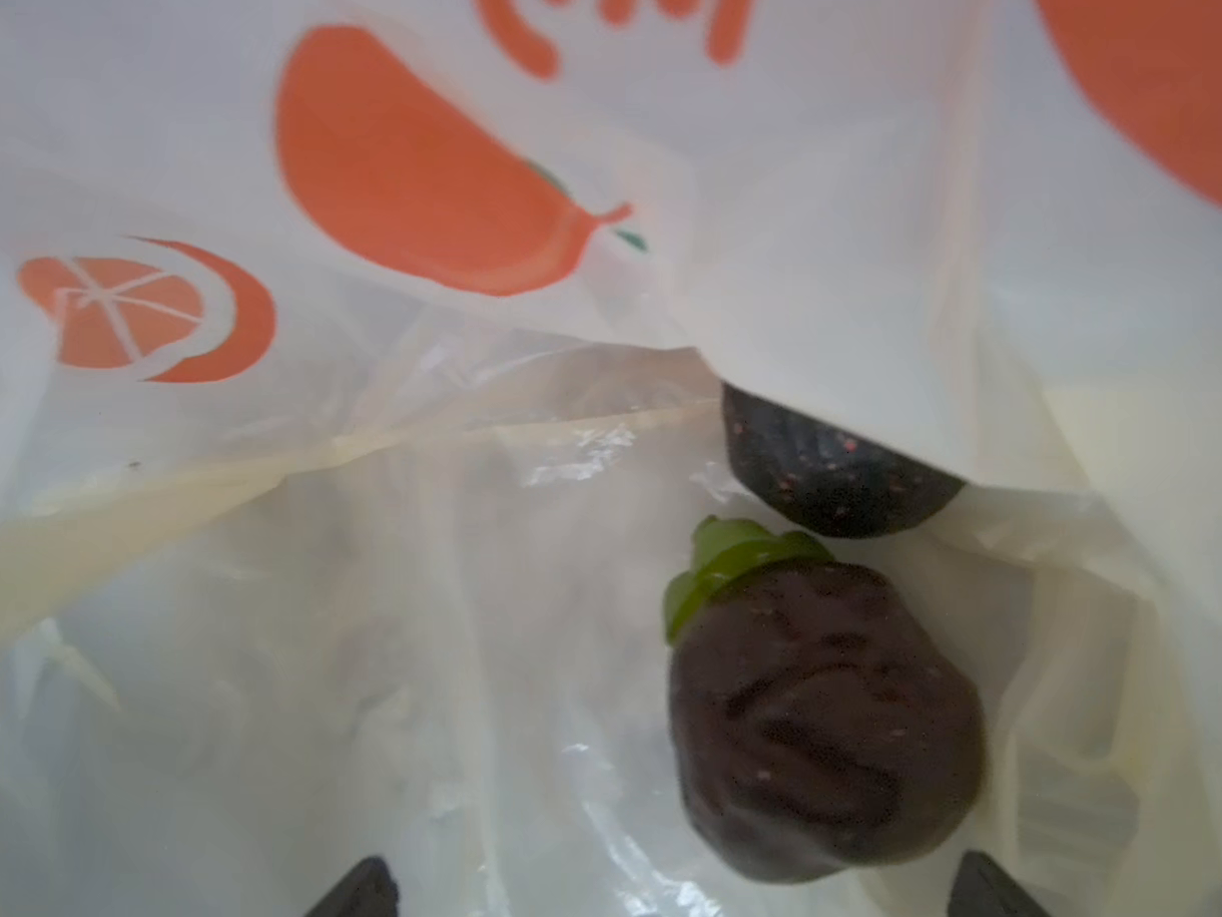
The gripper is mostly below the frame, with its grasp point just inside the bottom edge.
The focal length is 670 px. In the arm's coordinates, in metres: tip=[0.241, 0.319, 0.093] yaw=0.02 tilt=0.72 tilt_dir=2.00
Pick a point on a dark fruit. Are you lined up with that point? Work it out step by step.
Dark fruit: at (819, 472)
Where the gripper would land if lowered straight down: (722, 832)
Error right in the picture ≈ 0.020 m
Error up in the picture ≈ 0.061 m
Picture right, in the arm's axes = (cos(yaw), sin(yaw)) = (cos(0.02), sin(0.02)) = (1.000, 0.020)
Picture up, in the arm's axes = (-sin(yaw), cos(yaw)) = (-0.020, 1.000)
Move = error right × picture right + error up × picture up = 0.020 × (1.000, 0.020) + 0.061 × (-0.020, 1.000) = (0.019, 0.061) m
Goal = tip + move = (0.241, 0.319) + (0.019, 0.061) = (0.260, 0.380) m
Distance to move = √(0.019² + 0.061²) = 0.064 m
Lined up (within 0.02 m)? 0.064 ≥ 0.02, so no
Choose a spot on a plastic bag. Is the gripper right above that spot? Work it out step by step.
Plastic bag: at (191, 605)
Where the gripper would land if lowered straight down: (722, 832)
Error right in the picture ≈ -0.193 m
Error up in the picture ≈ 0.044 m
Picture right, in the arm's axes = (cos(yaw), sin(yaw)) = (cos(0.02), sin(0.02)) = (1.000, 0.020)
Picture up, in the arm's axes = (-sin(yaw), cos(yaw)) = (-0.020, 1.000)
Move = error right × picture right + error up × picture up = -0.193 × (1.000, 0.020) + 0.044 × (-0.020, 1.000) = (-0.194, 0.040) m
Goal = tip + move = (0.241, 0.319) + (-0.194, 0.040) = (0.047, 0.359) m
Distance to move = √((-0.194)² + 0.040²) = 0.198 m
Lined up (within 0.02 m)? 0.198 ≥ 0.02, so no
